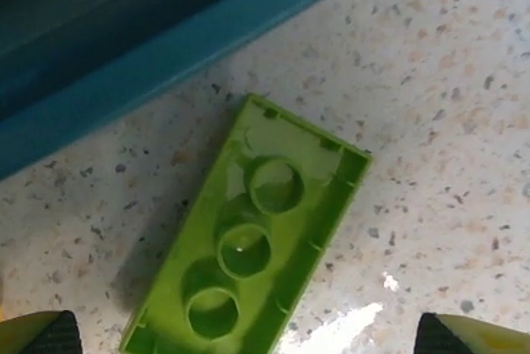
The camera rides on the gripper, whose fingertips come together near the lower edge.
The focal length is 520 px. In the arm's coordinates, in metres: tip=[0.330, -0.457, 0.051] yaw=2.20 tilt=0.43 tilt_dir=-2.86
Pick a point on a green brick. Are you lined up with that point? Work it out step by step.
Green brick: at (247, 246)
Spot straight below the gripper: (231, 295)
Gap right in the image ≈ 0.004 m
Gap up in the image ≈ 0.011 m
Image right, in the arm's axes = (cos(yaw), sin(yaw)) = (cos(2.20), sin(2.20)) = (-0.589, 0.808)
Image up, in the arm's axes = (-sin(yaw), cos(yaw)) = (-0.808, -0.589)
Move = gap right × image right + gap up × image up = 0.004 × (-0.589, 0.808) + 0.011 × (-0.808, -0.589) = (-0.011, -0.003) m
New position = tip + move = (0.330, -0.457) + (-0.011, -0.003) = (0.319, -0.460) m
Length of the move = √((-0.011)² + (-0.003)²) = 0.011 m
Lined up (within 0.02 m)? 0.011 < 0.02, so yes
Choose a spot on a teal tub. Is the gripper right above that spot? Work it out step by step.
Teal tub: at (214, 31)
Spot straight below the gripper: (231, 295)
Gap right in the image ≈ -0.009 m
Gap up in the image ≈ 0.049 m
Image right, in the arm's axes = (cos(yaw), sin(yaw)) = (cos(2.20), sin(2.20)) = (-0.589, 0.808)
Image up, in the arm's axes = (-sin(yaw), cos(yaw)) = (-0.808, -0.589)
Move = gap right × image right + gap up × image up = -0.009 × (-0.589, 0.808) + 0.049 × (-0.808, -0.589) = (-0.034, -0.036) m
New position = tip + move = (0.330, -0.457) + (-0.034, -0.036) = (0.296, -0.493) m
Length of the move = √((-0.034)² + (-0.036)²) = 0.050 m
Lined up (within 0.02 m)? 0.050 ≥ 0.02, so no
